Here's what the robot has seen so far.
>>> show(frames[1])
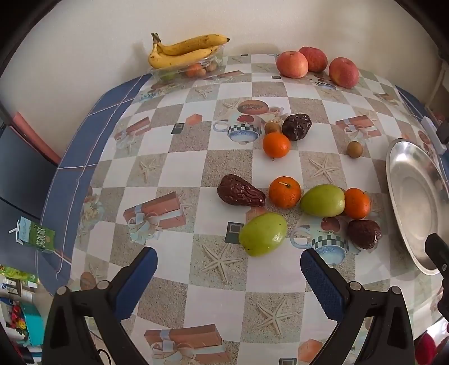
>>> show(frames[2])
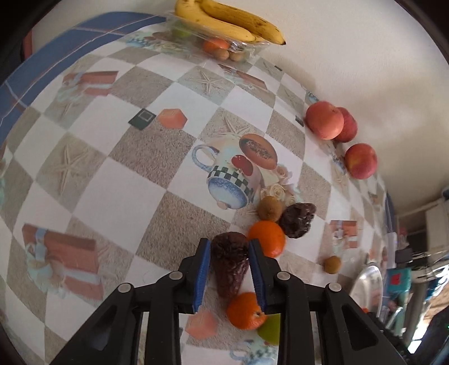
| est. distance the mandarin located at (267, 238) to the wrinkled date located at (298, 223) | 3.9 centimeters |
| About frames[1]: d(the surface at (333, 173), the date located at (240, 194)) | 13.2 centimeters |
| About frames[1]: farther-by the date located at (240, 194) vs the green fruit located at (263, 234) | 3.1 centimeters |
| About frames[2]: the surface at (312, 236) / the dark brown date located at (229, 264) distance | 13.5 centimeters |
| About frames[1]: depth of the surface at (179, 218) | 20.7 centimeters |
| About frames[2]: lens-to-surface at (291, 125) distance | 23.1 centimeters |
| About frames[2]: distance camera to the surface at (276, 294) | 6.8 centimeters |
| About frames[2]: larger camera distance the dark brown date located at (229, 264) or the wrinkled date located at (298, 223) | the wrinkled date |
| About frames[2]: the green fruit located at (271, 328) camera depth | 11.7 centimeters |
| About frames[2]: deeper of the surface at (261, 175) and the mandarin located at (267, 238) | the surface at (261, 175) |
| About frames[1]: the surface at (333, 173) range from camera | 19.9 centimeters |
